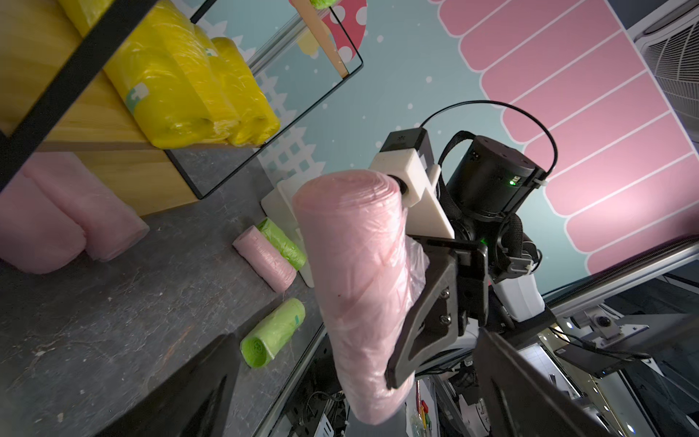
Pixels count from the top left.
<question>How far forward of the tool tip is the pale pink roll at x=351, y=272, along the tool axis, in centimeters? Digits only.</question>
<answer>2.5</answer>
